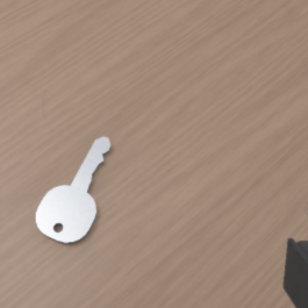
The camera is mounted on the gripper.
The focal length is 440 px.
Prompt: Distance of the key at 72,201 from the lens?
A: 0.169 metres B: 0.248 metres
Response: A

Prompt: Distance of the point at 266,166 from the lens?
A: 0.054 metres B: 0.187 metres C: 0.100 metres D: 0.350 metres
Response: B

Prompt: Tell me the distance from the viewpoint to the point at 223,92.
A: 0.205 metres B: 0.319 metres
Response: A

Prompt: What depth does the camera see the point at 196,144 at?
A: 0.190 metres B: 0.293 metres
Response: A

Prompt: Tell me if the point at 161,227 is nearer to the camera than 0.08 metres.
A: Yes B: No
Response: B

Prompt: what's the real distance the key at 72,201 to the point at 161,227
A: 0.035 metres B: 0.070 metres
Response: A

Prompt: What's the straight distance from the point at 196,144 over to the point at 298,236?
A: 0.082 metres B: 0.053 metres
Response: B

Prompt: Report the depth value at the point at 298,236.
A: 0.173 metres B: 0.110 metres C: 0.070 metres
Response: A

